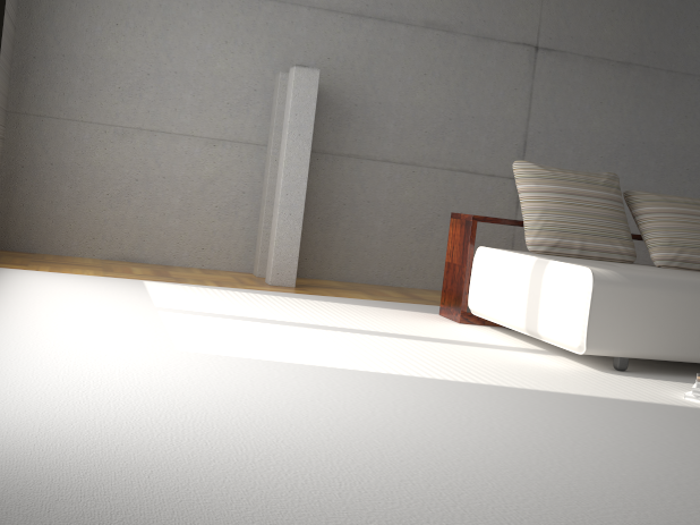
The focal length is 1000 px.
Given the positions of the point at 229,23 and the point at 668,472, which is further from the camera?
the point at 229,23

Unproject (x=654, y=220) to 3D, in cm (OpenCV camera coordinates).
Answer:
(204, -28, 661)

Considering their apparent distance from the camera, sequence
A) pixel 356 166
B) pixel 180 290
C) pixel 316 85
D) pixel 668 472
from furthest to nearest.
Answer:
pixel 356 166 > pixel 316 85 > pixel 180 290 > pixel 668 472

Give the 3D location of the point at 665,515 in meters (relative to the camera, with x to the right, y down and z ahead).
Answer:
(0.83, 0.66, 2.60)

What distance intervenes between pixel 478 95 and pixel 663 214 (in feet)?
9.14

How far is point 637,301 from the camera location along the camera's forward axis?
5.06 metres

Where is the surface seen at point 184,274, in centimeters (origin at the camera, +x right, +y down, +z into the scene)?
(-126, 9, 773)

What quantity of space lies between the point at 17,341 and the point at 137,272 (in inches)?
135

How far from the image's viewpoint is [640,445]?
135 inches

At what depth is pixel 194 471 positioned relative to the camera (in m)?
2.56

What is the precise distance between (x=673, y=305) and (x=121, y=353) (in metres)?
2.79

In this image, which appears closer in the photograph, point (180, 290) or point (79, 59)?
point (180, 290)

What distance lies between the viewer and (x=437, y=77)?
8.85 meters

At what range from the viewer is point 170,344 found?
4452 mm

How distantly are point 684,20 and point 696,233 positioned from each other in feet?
12.1

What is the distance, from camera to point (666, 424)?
152 inches

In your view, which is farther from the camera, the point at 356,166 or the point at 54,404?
the point at 356,166

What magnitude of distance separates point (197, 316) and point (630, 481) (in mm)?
3024

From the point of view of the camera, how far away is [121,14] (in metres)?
8.14

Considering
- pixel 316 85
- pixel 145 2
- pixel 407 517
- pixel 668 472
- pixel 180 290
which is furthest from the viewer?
pixel 145 2

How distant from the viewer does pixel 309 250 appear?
8703mm

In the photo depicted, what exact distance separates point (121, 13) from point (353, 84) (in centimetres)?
201

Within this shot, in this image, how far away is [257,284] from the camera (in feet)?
25.2
